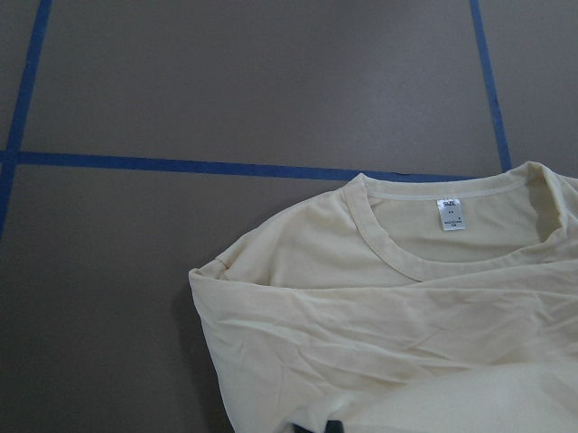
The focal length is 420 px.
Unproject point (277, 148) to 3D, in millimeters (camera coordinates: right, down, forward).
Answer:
(-10, -58, 344)

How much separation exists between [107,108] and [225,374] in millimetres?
224

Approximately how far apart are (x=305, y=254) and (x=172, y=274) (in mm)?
98

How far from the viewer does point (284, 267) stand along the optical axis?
0.311 metres

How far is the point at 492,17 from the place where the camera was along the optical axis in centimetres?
41.8

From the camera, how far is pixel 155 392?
0.276m

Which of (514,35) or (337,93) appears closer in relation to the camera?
(337,93)

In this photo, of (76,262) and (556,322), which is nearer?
(76,262)

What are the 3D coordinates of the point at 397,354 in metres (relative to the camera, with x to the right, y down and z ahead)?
(0.077, 0.096, 0.299)

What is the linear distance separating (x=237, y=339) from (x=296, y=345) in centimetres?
4.0

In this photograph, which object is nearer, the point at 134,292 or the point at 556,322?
the point at 134,292

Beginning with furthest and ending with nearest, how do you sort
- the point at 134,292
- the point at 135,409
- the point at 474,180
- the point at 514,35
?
the point at 514,35 → the point at 474,180 → the point at 134,292 → the point at 135,409

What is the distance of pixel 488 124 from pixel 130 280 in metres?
0.328

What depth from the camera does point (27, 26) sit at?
0.348 meters

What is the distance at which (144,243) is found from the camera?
306mm

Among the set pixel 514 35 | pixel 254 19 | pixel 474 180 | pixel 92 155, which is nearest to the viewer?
pixel 92 155

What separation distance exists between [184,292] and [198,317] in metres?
0.020

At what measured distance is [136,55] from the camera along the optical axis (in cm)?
35.2

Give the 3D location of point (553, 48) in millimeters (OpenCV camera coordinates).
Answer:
(263, -171, 417)

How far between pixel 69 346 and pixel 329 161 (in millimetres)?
233

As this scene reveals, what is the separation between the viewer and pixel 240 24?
1.230 ft

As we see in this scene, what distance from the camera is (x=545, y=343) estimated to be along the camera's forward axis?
0.319 m

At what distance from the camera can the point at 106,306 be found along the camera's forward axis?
0.949 ft
